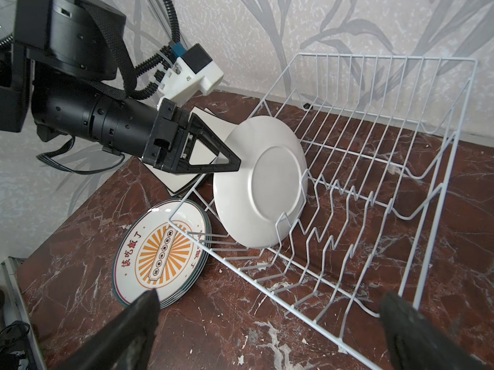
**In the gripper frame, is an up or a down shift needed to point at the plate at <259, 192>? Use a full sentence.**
In gripper coordinates, the vertical direction toward the plate at <259, 192> is down.

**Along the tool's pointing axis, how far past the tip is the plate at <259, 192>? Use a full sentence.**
The gripper's remaining advance to be level with the plate at <259, 192> is 21.8 cm.

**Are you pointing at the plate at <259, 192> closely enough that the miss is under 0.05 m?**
nope

